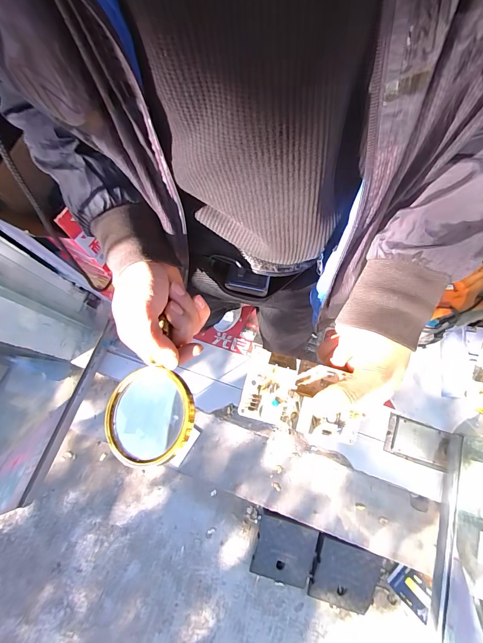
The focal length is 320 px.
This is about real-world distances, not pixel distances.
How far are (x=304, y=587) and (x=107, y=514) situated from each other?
90.6cm

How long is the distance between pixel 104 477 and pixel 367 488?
46.34 inches

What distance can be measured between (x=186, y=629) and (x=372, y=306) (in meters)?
1.632

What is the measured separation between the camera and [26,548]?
54.87 inches

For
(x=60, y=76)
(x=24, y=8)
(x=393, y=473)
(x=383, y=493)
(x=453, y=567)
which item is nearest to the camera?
(x=24, y=8)

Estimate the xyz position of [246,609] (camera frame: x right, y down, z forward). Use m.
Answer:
(0.023, 1.199, 1.319)

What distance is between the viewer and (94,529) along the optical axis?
1.419 meters

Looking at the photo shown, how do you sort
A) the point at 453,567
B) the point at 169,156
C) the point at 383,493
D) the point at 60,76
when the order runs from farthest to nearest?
the point at 383,493 → the point at 453,567 → the point at 169,156 → the point at 60,76

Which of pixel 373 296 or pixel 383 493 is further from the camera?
pixel 383 493

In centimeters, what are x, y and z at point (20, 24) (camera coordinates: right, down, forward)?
(-11.8, -15.9, 16.9)

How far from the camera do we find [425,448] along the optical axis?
3.957 feet

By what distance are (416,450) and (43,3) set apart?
57.22 inches

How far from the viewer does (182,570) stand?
1360 mm

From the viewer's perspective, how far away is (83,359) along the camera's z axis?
1.402 m

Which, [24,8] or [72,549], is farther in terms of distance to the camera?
[72,549]

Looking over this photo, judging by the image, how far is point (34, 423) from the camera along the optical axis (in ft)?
4.691

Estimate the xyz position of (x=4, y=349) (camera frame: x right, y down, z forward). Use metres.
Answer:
(-1.050, 0.125, 1.405)

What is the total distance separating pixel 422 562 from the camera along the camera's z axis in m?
1.229

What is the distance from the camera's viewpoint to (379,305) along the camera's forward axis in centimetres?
29.6

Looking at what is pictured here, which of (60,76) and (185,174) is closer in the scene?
(60,76)

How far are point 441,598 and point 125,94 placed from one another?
1508mm

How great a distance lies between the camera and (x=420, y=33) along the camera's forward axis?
0.156 meters

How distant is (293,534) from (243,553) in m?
0.249
